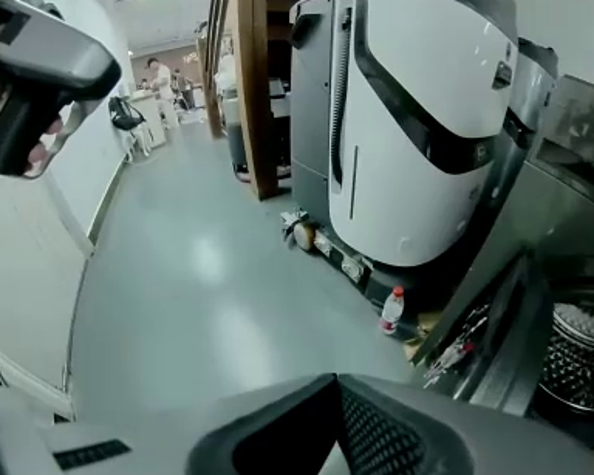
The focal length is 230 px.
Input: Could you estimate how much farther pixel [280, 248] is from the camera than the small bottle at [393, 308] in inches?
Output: roughly 20.7 inches
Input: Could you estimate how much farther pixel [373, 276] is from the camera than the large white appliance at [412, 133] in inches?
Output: roughly 11.1 inches
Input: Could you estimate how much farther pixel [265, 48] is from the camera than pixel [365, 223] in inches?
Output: roughly 15.4 inches
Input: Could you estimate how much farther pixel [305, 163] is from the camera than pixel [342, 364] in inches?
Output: roughly 5.6 inches
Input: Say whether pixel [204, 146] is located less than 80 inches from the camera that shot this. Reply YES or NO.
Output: NO
